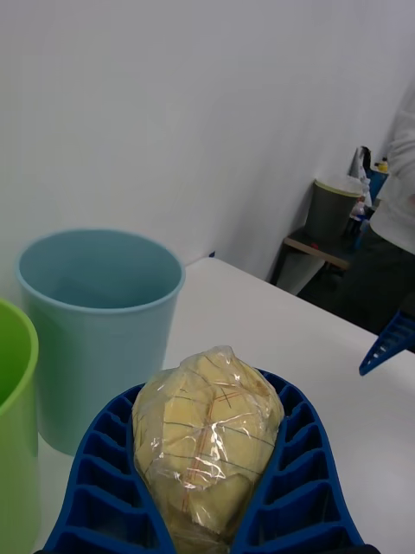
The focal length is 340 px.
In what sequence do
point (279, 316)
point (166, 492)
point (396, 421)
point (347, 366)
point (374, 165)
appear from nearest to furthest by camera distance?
point (166, 492) → point (396, 421) → point (347, 366) → point (279, 316) → point (374, 165)

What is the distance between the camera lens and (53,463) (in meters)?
0.382

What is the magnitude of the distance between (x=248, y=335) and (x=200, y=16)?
54.1 centimetres

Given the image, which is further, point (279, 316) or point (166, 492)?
point (279, 316)

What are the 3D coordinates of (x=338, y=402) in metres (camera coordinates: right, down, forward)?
(0.214, 0.199, 0.547)

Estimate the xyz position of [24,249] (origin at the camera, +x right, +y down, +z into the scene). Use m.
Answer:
(-0.180, -0.029, 0.334)

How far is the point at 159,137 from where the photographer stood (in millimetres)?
570

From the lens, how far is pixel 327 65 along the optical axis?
1.024 meters

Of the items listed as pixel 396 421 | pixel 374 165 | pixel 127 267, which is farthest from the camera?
pixel 374 165

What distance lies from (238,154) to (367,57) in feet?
3.069

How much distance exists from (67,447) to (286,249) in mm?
1245

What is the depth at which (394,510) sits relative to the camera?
0.411 meters

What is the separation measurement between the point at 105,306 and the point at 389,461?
1.456 ft

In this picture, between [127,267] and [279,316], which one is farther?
[279,316]

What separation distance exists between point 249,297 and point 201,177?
28.1 centimetres

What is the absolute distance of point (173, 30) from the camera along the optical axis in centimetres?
49.8

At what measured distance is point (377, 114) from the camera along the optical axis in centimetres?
184.7

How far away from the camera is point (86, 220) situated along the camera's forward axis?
0.512 metres

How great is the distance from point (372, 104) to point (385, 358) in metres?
1.756

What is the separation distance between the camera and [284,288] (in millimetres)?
1703

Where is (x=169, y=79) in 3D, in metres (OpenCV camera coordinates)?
(-0.059, -0.314, 0.532)

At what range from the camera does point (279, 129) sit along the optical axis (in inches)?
37.03
